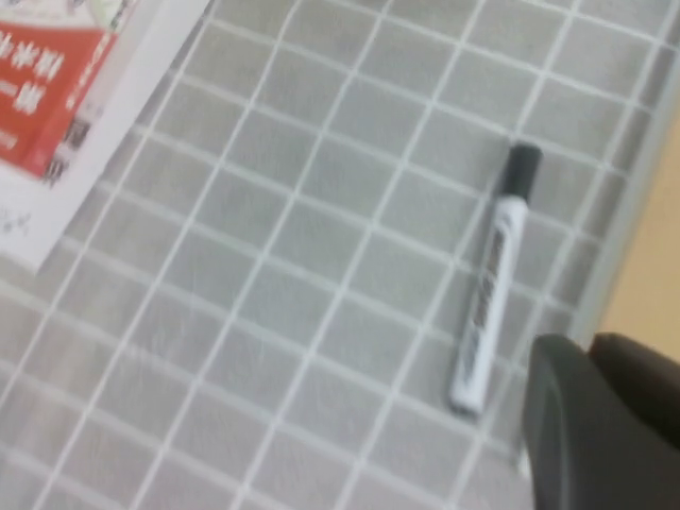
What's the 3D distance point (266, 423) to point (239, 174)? roughly 139 mm
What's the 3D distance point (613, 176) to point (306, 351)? roughly 186 mm
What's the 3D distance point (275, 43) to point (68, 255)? roughly 173 mm
